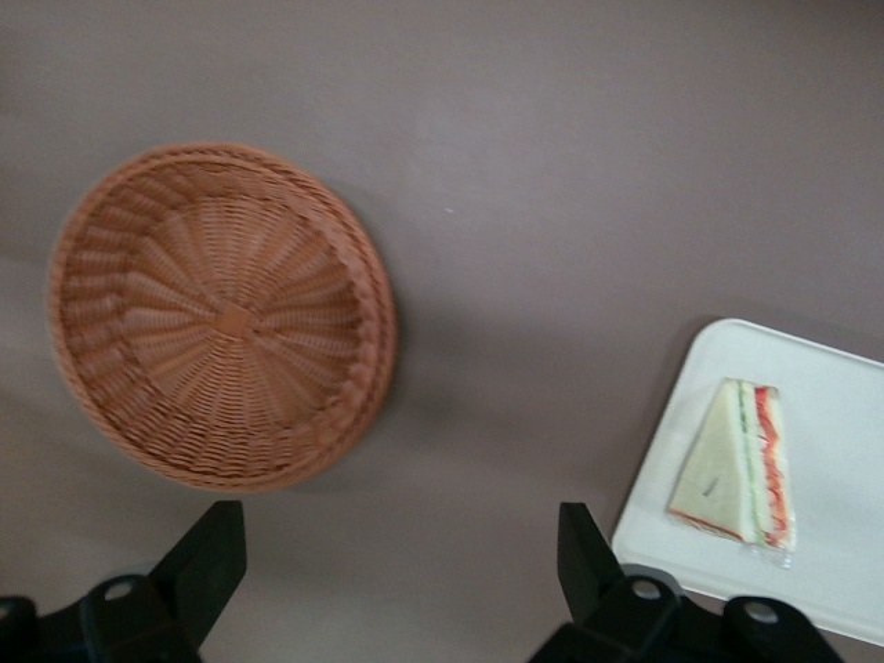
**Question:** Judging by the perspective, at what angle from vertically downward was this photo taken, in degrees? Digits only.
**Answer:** 11

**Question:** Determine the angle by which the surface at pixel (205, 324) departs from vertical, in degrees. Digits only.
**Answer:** 89

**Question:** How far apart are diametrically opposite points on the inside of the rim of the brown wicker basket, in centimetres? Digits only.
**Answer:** 27.5

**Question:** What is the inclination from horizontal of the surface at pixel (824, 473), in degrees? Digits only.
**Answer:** 1

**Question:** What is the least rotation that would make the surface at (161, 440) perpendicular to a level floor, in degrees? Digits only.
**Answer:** 35

